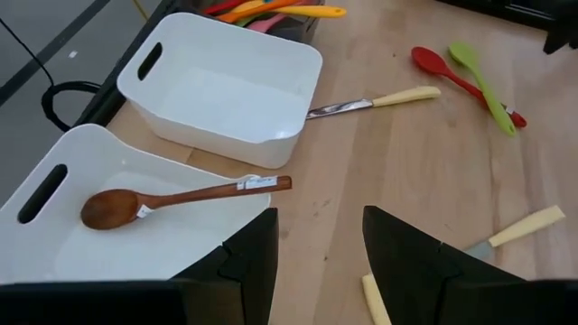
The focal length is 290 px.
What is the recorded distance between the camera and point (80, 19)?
160.6 cm

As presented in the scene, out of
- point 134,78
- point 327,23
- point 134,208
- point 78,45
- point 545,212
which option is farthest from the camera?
point 78,45

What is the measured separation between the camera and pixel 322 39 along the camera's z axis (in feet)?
1.55

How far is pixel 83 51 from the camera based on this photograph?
150.1cm

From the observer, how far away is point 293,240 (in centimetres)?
31.2

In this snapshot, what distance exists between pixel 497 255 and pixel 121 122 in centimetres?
47.0

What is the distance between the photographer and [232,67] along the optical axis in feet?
1.30

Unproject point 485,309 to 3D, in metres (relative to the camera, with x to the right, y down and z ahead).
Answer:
(0.032, 0.024, 0.047)

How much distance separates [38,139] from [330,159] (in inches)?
56.31

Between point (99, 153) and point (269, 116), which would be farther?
point (269, 116)

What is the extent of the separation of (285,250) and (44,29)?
6.491ft

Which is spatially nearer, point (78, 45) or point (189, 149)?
point (189, 149)

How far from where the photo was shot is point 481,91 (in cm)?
43.3

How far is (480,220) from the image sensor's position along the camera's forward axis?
34.7 cm

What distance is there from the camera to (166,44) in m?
0.35

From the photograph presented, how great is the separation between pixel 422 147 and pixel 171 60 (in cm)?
34.6

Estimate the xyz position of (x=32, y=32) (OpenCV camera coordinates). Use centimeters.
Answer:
(-136.1, -69.7, 152.2)

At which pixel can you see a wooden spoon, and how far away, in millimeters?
[172, 199], 275 millimeters
